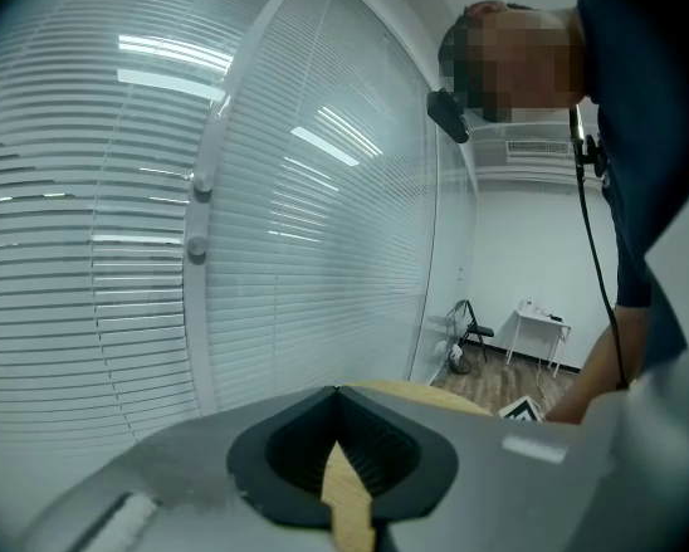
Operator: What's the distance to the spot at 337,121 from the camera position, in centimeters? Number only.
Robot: 44.3
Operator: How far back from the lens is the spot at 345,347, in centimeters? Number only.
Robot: 57.7
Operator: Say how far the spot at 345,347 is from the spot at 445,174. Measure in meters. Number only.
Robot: 1.314
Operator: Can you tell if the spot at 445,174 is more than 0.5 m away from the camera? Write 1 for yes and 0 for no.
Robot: 1
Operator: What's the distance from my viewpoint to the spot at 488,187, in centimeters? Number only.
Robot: 253.0
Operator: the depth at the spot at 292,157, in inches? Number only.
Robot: 14.4
